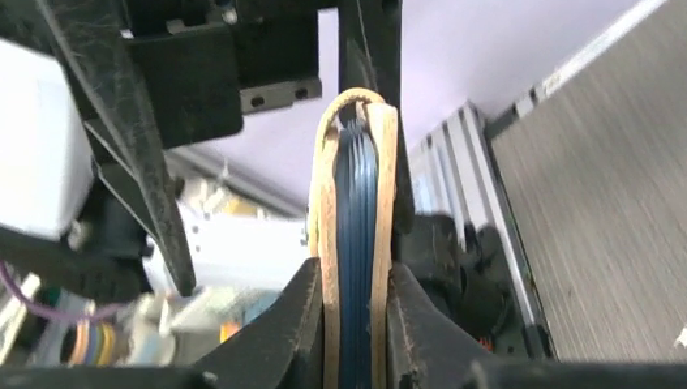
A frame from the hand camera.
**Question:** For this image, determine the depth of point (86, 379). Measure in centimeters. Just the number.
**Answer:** 3.5

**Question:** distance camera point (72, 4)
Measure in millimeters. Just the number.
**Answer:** 170

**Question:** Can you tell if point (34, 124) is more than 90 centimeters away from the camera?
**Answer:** no

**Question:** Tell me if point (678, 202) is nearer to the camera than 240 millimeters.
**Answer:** no

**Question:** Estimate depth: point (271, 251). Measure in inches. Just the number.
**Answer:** 18.3

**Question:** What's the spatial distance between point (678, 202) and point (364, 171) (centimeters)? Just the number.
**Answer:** 42.0

